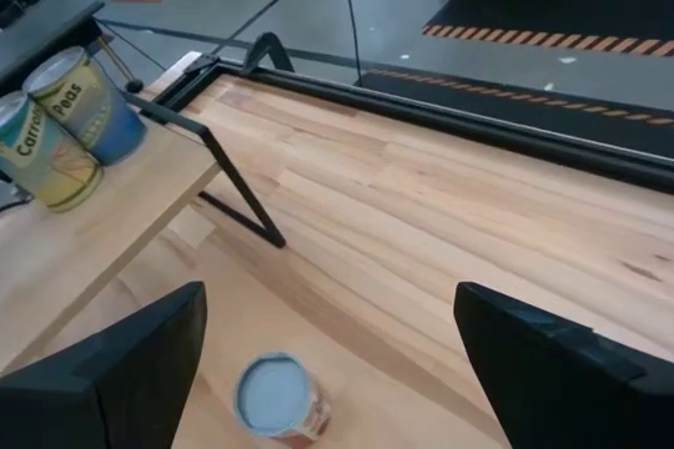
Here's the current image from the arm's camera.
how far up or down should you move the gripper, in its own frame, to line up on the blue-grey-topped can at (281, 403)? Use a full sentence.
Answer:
The up/down move of the end effector in its own frame that lines it up with the blue-grey-topped can at (281, 403) is 18.0cm down.
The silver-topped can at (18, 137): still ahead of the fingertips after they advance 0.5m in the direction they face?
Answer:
No.
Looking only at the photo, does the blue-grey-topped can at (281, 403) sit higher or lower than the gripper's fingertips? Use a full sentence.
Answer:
The blue-grey-topped can at (281, 403) is lower in the photo.
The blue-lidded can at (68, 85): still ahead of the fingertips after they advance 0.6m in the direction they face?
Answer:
No.
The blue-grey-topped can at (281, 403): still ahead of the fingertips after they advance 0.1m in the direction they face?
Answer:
Yes.
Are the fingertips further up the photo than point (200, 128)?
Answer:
No.
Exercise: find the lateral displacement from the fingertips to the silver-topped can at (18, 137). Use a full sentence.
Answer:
With respect to the gripper tips, the lateral displacement of the silver-topped can at (18, 137) is 25.6cm left.
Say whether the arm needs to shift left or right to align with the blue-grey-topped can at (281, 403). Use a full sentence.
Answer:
For alignment with the blue-grey-topped can at (281, 403), the direction of travel is left.
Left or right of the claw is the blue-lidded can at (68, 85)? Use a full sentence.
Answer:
The blue-lidded can at (68, 85) is positioned to the gripper's left.
